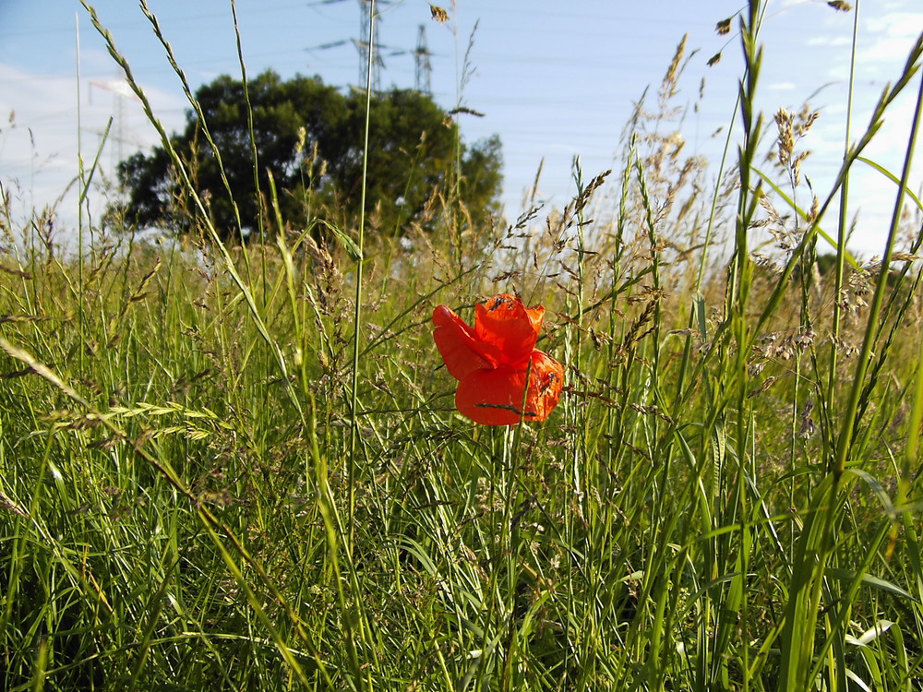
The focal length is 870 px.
What distance is the orange-red bloom from the camera at (millimeters)? Answer: 416 millimeters or so.
What is the Euclidean distance between the red petal at (x=508, y=392) and the orange-red bloom at (x=498, y=362) (millimeters)? Answer: It comes to 17 millimeters.
What's the depth of the red petal at (x=508, y=392) in this frame (millimeters)? Answer: Somewhere near 407 millimeters.
what's the real distance the spot at (x=495, y=318) to the spot at (x=484, y=359)
Report lengths in millimeters. Answer: It's about 21 millimeters.
How far does the spot at (x=544, y=394) lie from the point of view of this shot (millimeters)? Answer: Approximately 391 millimeters.
What depth would a depth sensor at the camera report for the spot at (x=484, y=359) (millimeters)? Answer: It's 416 millimeters away.
At what distance from the camera does the spot at (x=495, y=318) appear (millimeters)? Answer: It's roughly 420 millimeters from the lens.
